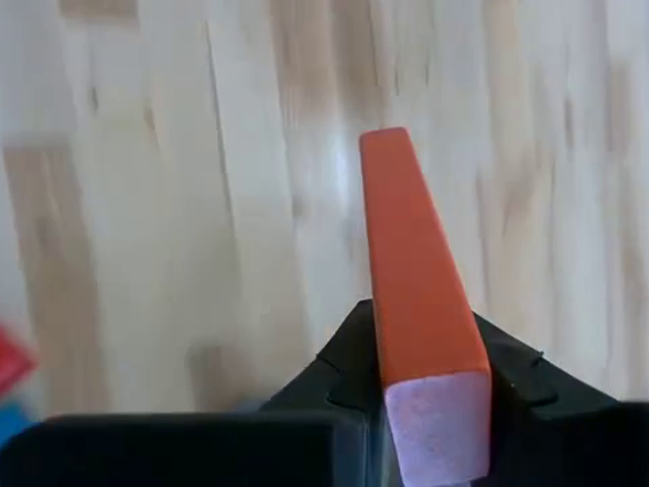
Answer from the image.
**Question:** Compute the depth of the orange-red bar seen at (411, 292) in camera coordinates.
A: 4 centimeters B: 8 centimeters
**Answer:** B: 8 centimeters

**Question:** Give the depth of the spot at (500, 123) relative to the camera.
A: 161 centimeters B: 17 centimeters C: 76 centimeters D: 36 centimeters
**Answer:** D: 36 centimeters

**Question:** Determine whether the spot at (509, 398) or the spot at (43, 288) is closer to the camera.
A: the spot at (43, 288) B: the spot at (509, 398)
**Answer:** B: the spot at (509, 398)

